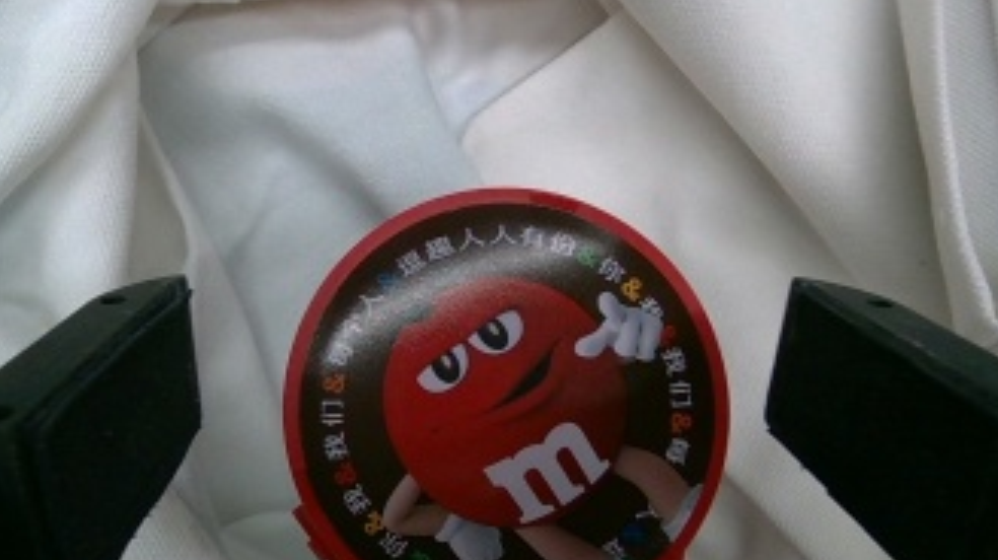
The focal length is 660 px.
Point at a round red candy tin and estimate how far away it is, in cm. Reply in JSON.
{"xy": [506, 388], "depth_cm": 9.3}
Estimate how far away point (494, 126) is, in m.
0.177
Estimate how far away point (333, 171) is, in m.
0.174
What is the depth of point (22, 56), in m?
0.124
